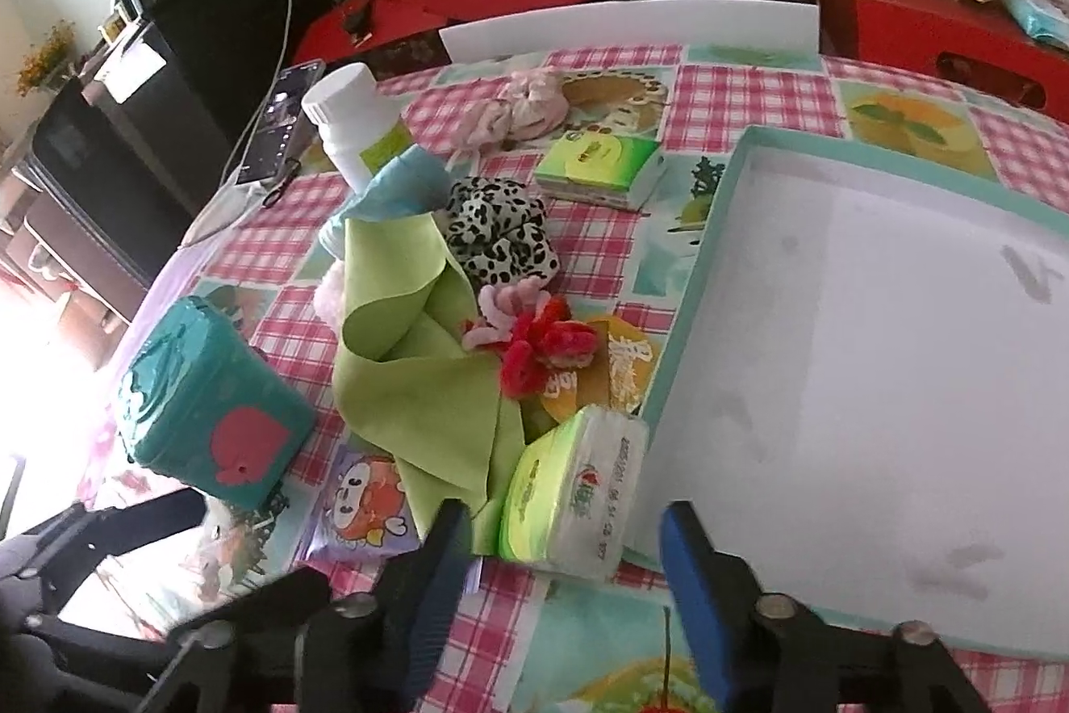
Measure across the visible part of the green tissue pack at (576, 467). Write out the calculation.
Physical span ~ 4.7 cm
Edge pixels: (552, 574), (591, 404)
Span in pixels = sqrt((591 - 552)**2 + (574 - 404)**2) = 174 px
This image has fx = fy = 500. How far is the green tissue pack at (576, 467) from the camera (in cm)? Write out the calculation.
Depth = focal length * physical span / span in pixels = 500 * 4.7 / 174 = 13.5 cm
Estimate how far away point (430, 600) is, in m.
0.085
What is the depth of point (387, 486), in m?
0.196
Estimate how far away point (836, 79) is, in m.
0.289
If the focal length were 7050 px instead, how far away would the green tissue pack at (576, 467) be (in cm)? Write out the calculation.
Depth = focal length * physical span / span in pixels = 7050 * 4.7 / 174 = 190.4 cm
